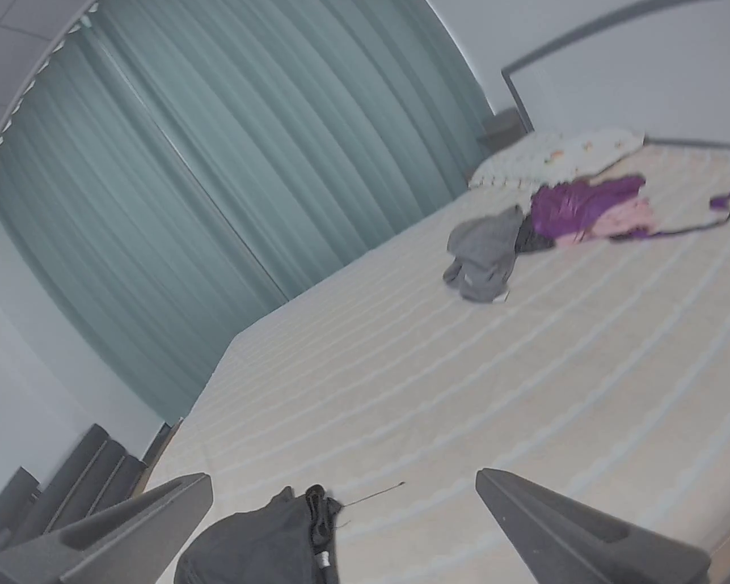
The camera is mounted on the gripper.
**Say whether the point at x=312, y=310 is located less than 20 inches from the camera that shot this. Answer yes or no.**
No

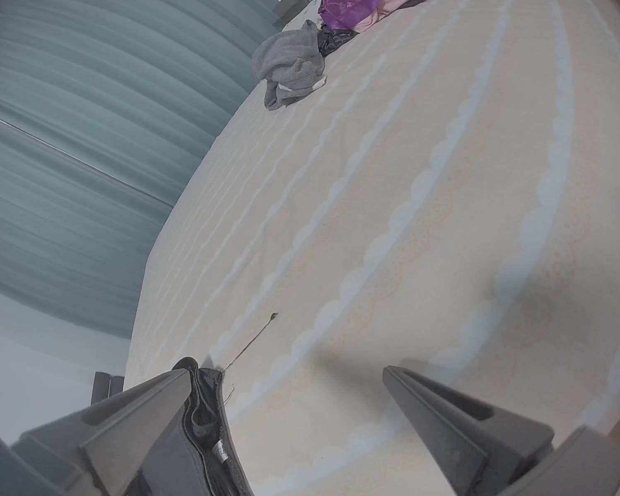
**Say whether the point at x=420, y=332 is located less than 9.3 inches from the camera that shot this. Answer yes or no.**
Yes

